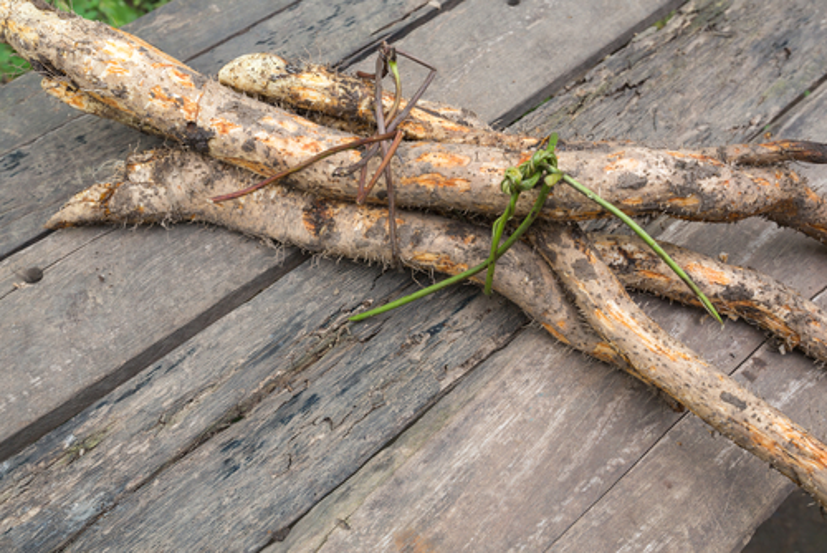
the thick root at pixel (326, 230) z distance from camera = 48.3 cm
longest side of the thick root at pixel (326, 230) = 39.9 cm
